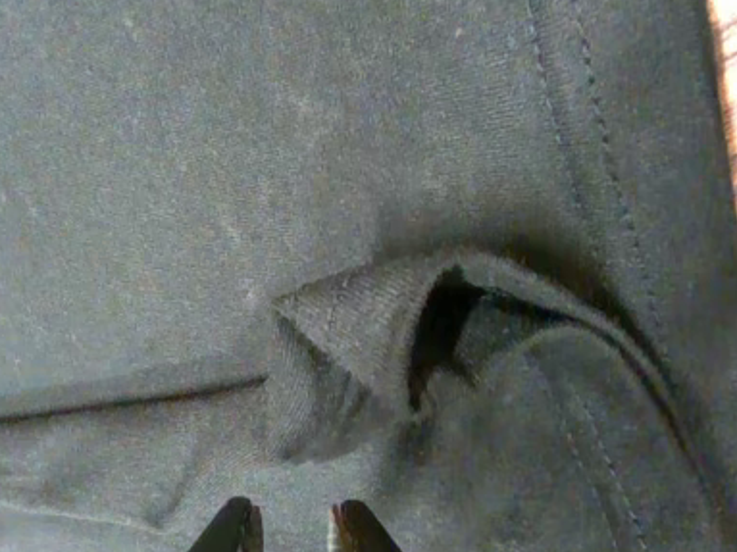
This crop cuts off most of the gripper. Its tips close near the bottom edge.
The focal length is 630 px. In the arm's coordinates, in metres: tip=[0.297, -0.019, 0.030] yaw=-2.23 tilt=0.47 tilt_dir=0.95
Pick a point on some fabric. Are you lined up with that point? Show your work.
Fabric: at (172, 235)
Where the gripper would land: (376, 408)
Gap right in the image: about -0.051 m
Gap up in the image: about 0.026 m
Image right, in the arm's axes = (cos(yaw), sin(yaw)) = (cos(-2.23), sin(-2.23)) = (-0.612, -0.790)
Image up, in the arm's axes = (-sin(yaw), cos(yaw)) = (0.790, -0.612)
Move = gap right * image right + gap up * image up = -0.051 * (-0.612, -0.790) + 0.026 * (0.790, -0.612) = (0.052, 0.024) m
New position = tip + move = (0.297, -0.019) + (0.052, 0.024) = (0.349, 0.005) m
Distance to move = sqrt(0.052^2 + 0.024^2) = 0.057 m
Lined up (within 0.02 m)? 0.057 >= 0.02, so no
